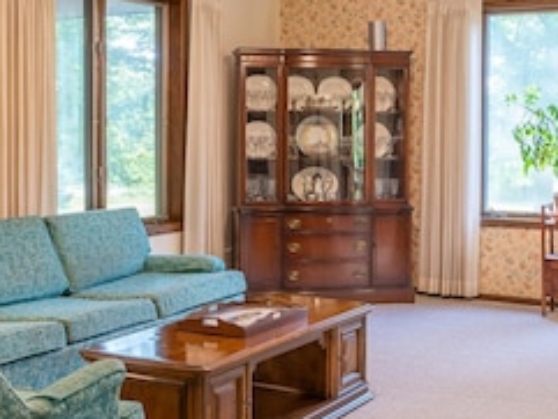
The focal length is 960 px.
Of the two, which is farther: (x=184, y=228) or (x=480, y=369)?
(x=184, y=228)

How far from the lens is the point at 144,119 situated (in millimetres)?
6918

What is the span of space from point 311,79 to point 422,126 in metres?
1.04

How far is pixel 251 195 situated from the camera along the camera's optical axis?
735 centimetres

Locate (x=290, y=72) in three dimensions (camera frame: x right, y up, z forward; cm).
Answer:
(9, 105, 732)

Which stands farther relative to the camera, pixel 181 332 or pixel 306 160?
pixel 306 160

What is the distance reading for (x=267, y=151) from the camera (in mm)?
7386

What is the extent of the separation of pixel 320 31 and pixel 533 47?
5.86ft

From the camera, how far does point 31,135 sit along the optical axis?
5.54 meters

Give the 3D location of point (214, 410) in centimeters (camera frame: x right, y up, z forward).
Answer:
(-25, -76, 370)

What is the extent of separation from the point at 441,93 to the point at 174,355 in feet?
14.3

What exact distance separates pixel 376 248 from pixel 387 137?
2.91 feet

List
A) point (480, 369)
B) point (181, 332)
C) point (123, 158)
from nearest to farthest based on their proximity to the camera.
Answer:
1. point (181, 332)
2. point (480, 369)
3. point (123, 158)

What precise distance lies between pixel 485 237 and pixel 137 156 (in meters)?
2.79

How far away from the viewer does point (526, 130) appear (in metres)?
7.29

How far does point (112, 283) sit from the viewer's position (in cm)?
547

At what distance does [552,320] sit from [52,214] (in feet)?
11.5

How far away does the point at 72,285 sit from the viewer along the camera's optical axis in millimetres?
5235

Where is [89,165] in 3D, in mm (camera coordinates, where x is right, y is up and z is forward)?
(-1257, 295, 6372)

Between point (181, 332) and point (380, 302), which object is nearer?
point (181, 332)

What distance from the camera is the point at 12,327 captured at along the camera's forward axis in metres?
4.22

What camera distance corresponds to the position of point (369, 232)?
7371mm

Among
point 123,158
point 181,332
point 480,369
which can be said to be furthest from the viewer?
point 123,158
